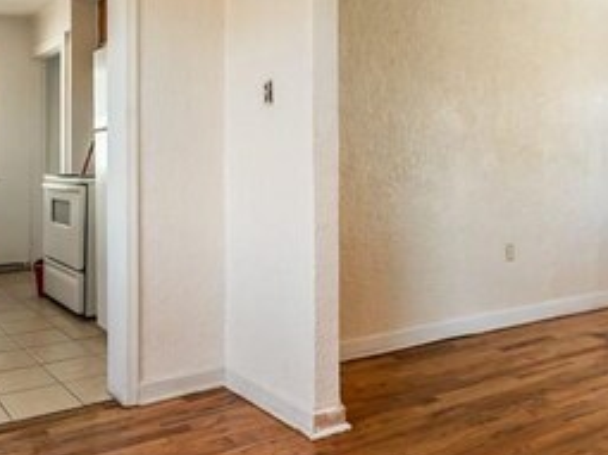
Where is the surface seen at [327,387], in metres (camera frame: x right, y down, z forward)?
(0.06, 0.64, 2.66)

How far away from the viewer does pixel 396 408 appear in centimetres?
297

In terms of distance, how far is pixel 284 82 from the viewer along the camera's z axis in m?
2.58

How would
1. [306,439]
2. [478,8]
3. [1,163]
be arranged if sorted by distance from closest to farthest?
[306,439] → [478,8] → [1,163]

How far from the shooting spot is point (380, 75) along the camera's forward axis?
140 inches

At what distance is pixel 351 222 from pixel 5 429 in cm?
204

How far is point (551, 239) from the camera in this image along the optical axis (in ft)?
15.5

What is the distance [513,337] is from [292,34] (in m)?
2.57

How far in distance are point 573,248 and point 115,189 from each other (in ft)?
11.5

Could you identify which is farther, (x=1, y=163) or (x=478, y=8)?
(x=1, y=163)

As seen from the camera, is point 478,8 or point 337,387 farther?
point 478,8

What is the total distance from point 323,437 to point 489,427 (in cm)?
72

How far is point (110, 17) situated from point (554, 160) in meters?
3.30

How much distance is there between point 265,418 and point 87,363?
1.07 m

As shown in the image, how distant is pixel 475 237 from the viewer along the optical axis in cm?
419

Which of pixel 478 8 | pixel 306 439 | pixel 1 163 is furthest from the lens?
pixel 1 163

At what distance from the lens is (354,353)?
11.8 feet

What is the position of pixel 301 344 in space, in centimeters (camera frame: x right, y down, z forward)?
(-4, 47, 265)

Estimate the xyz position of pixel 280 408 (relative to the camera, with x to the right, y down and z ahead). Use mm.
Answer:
(-136, 762, 2738)

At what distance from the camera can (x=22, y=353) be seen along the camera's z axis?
128 inches

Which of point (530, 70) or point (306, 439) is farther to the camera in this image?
point (530, 70)

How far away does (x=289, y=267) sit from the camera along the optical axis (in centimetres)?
268

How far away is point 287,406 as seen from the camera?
2.71m
